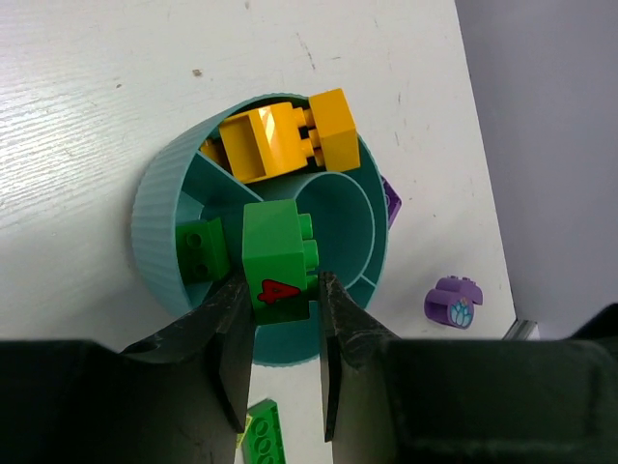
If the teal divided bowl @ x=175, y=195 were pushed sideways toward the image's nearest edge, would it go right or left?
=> left
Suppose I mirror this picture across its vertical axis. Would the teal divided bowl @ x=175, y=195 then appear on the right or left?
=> right
